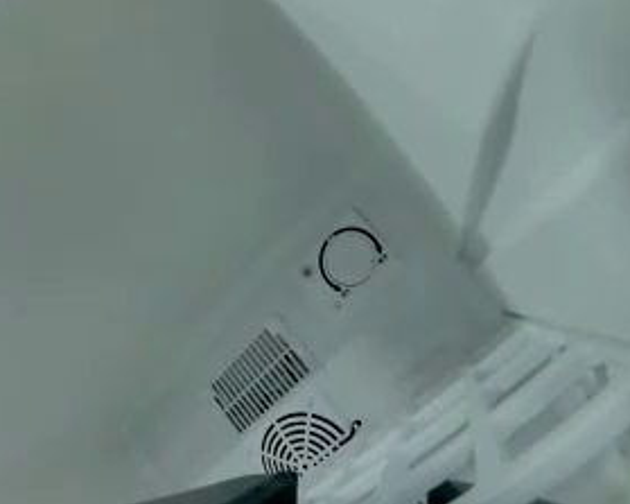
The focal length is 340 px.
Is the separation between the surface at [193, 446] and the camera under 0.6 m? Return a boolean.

true

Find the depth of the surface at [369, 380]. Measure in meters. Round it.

That's 0.21 m.

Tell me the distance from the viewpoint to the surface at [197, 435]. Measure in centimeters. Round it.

Depth: 26 cm.

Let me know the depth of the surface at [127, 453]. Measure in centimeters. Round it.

Around 27 cm.

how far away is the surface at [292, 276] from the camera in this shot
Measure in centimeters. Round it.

Approximately 24 cm.

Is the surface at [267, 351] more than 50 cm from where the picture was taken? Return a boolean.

false

